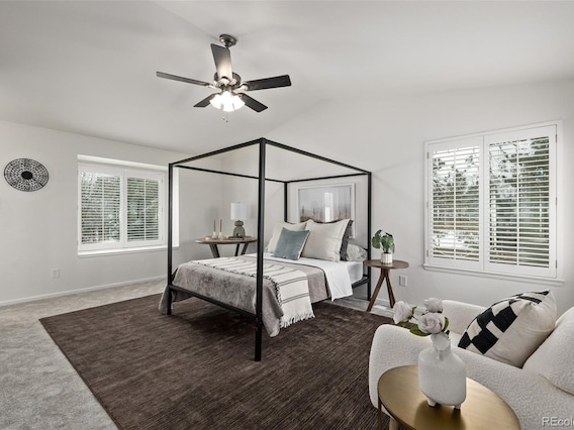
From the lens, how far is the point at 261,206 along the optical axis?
244cm

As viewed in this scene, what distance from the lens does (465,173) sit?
3.33 metres

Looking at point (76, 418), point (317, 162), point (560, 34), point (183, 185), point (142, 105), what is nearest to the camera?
point (76, 418)

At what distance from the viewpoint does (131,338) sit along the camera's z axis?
2.75 m

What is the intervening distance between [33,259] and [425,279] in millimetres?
5326

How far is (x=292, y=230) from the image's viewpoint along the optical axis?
13.5ft

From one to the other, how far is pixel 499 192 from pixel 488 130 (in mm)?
709

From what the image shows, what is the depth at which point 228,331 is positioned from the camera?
294 centimetres

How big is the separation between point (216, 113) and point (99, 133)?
1.83m

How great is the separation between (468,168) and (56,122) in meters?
5.37

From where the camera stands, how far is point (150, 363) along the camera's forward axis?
7.52 ft

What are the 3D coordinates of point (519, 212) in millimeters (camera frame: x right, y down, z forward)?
(2430, -27, 2981)

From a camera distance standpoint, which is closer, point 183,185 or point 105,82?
point 105,82

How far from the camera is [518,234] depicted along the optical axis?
3.01 m

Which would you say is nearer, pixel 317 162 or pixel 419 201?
pixel 419 201

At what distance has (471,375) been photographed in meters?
1.21

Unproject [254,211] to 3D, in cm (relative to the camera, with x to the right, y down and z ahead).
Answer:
(-68, -7, 579)

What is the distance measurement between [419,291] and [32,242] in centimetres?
530

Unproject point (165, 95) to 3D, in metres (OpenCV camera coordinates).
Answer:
(-1.60, -1.58, 3.70)

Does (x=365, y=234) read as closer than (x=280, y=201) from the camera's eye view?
Yes

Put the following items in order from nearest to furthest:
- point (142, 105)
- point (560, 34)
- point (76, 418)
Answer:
point (76, 418), point (560, 34), point (142, 105)

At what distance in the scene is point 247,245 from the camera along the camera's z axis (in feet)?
17.8

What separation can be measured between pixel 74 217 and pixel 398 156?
192 inches
